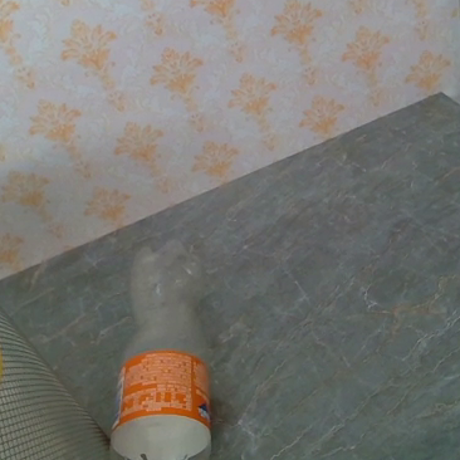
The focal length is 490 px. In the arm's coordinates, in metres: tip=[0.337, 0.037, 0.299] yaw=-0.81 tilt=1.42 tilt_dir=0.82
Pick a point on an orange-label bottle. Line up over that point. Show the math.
Orange-label bottle: at (164, 399)
Where the gripper would land: below the image
Offset right in the image ≈ -0.134 m
Offset up in the image ≈ 0.126 m
Image right, in the arm's axes = (cos(yaw), sin(yaw)) = (cos(-0.81), sin(-0.81)) = (0.689, -0.724)
Image up, in the arm's axes = (-sin(yaw), cos(yaw)) = (0.724, 0.689)
Move = offset right * image right + offset up * image up = -0.134 * (0.689, -0.724) + 0.126 * (0.724, 0.689) = (-0.001, 0.184) m
New position = tip + move = (0.337, 0.037) + (-0.001, 0.184) = (0.336, 0.221) m
Distance to move = sqrt((-0.001)^2 + 0.184^2) = 0.184 m
Lined up already (within 0.02 m)? 0.184 >= 0.02, so no
